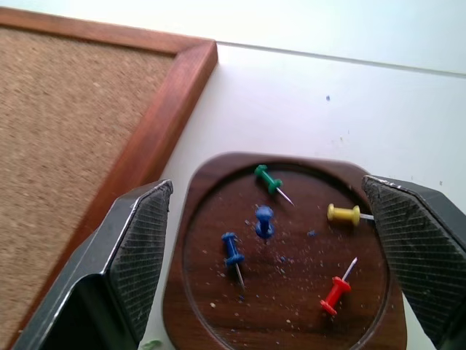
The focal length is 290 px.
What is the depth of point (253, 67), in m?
0.19
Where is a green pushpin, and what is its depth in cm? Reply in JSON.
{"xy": [274, 185], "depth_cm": 13.9}
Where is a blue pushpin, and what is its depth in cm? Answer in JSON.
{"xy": [235, 258], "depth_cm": 12.2}
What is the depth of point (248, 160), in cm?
14.5
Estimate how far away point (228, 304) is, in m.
0.12
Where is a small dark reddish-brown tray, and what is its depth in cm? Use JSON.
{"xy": [191, 295], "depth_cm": 11.6}
